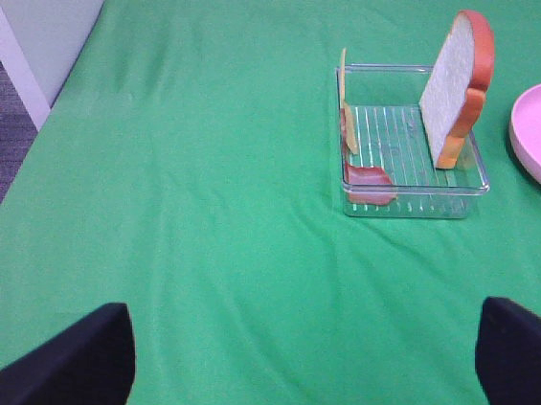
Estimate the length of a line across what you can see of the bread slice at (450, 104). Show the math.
Real size ~ 13.9 cm
Edges: (431, 152), (486, 19)
Apparent size = sqrt((486 - 431)**2 + (152 - 19)**2) = 144 px
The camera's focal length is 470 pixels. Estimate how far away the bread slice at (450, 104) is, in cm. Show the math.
Depth = focal length * real size / apparent size = 470 * 13.9 / 144 = 45.4 cm
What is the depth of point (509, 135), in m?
0.517
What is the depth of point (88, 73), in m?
0.599
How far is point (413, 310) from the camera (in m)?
0.399
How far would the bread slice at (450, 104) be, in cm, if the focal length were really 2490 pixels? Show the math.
Depth = focal length * real size / apparent size = 2490 * 13.9 / 144 = 240.4 cm
